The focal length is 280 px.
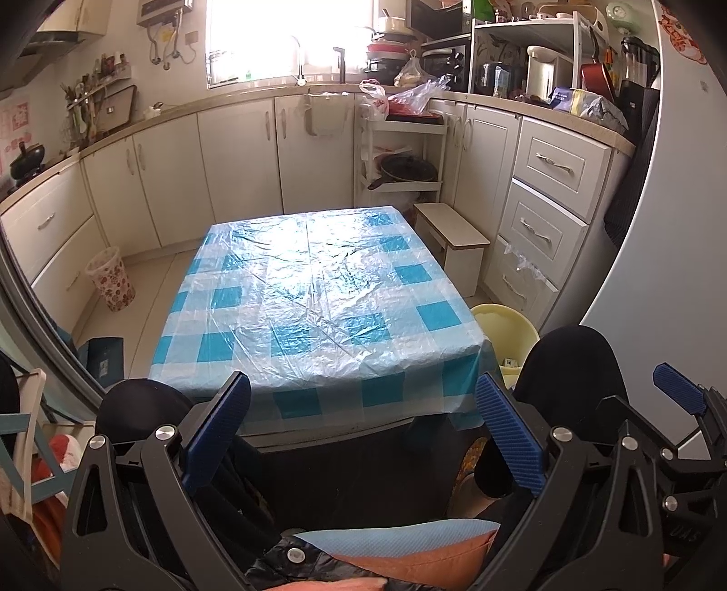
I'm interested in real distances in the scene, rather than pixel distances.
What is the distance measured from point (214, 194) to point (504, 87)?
137.7cm

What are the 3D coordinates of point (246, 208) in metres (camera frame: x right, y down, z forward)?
(-0.587, -0.443, 1.290)

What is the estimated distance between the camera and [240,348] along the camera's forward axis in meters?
0.360

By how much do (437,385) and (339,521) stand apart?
18.18 inches

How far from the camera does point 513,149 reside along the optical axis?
72.8cm

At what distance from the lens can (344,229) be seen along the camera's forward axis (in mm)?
629

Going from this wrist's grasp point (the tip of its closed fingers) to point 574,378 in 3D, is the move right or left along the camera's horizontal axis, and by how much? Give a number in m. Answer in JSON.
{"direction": "right", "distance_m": 0.235}

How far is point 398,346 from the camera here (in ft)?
1.216

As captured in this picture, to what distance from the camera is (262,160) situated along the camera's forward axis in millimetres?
1155

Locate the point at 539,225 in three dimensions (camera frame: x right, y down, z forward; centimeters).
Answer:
(53.6, -21.1, 70.6)

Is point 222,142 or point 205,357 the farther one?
point 222,142

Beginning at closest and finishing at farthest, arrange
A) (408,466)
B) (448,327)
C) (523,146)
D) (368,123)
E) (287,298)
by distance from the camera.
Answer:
(448,327)
(287,298)
(408,466)
(523,146)
(368,123)

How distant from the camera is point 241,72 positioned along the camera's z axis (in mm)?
1212

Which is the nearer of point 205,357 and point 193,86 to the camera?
point 205,357

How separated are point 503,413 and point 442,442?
689 mm

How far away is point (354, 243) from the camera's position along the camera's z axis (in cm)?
58.4

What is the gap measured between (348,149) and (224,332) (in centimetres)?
114.2

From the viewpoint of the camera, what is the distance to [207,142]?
3.336 feet

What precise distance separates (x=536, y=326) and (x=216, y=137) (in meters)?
1.512

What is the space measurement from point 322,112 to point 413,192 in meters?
0.557

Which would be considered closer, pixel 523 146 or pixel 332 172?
pixel 523 146

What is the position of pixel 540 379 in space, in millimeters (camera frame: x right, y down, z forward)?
(210, 99, 271)

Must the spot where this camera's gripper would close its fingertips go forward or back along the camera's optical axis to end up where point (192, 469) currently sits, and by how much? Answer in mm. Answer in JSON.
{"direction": "back", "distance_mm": 71}

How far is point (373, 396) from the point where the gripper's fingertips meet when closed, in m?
0.239

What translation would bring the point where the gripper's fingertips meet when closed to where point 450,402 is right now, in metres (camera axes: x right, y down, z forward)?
(0.117, 0.106, 0.209)

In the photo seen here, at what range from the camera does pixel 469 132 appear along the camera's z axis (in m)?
0.923

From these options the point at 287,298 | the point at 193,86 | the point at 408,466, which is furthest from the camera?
the point at 193,86
